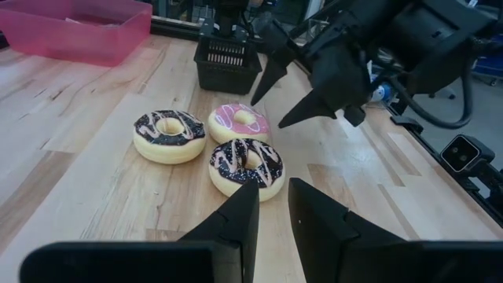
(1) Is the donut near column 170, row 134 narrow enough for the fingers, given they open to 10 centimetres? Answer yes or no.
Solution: Yes
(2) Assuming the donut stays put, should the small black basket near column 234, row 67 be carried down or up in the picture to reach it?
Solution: Down
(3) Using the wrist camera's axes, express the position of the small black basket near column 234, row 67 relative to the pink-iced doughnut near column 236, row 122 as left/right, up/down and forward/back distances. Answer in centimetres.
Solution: Left 0.9 centimetres, up 9.6 centimetres and forward 7.4 centimetres
